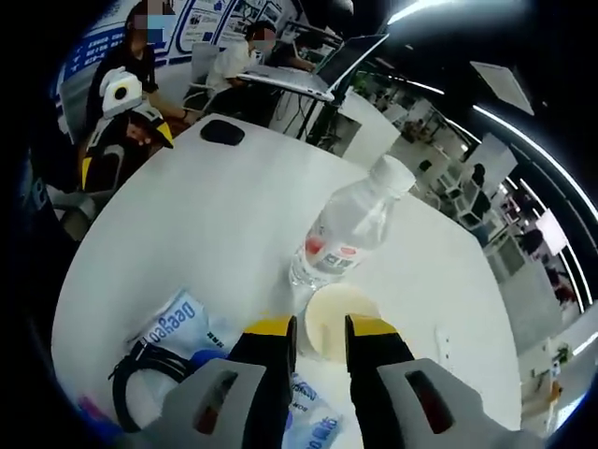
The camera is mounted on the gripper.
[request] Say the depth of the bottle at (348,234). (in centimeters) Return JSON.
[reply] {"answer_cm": 15.6}
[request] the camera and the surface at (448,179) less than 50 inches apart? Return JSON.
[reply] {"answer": false}
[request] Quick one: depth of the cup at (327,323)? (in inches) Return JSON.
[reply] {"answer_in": 5.4}
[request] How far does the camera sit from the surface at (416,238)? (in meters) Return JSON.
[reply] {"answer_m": 0.444}
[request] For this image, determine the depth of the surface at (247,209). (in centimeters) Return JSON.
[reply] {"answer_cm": 28.1}
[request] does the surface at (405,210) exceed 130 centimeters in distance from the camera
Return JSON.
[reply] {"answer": false}
